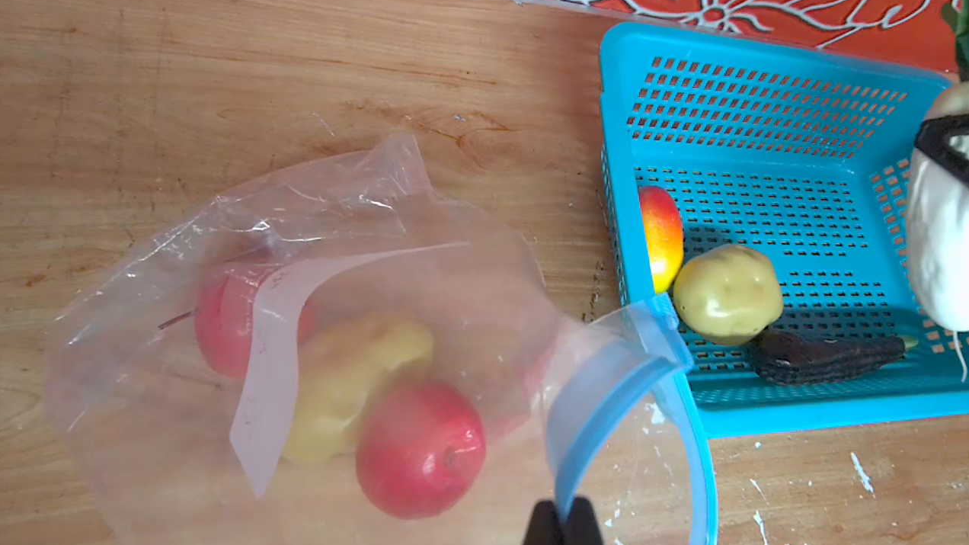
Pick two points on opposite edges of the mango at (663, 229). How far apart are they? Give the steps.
Real span ≈ 6.6 cm
Edges: (657, 187), (672, 280)
Span in pixels = √((672 − 657)² + (280 − 187)²) = 94 px
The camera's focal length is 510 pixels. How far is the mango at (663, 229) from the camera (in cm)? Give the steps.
Distance from the camera = focal length × real span ÷ span in pixels = 510 × 6.6 ÷ 94 = 35.8 cm
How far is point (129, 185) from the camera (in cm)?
33.3
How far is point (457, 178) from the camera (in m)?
0.402
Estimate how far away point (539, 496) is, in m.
0.318
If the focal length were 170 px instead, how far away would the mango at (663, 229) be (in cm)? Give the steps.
Distance from the camera = focal length × real span ÷ span in pixels = 170 × 6.6 ÷ 94 = 11.9 cm
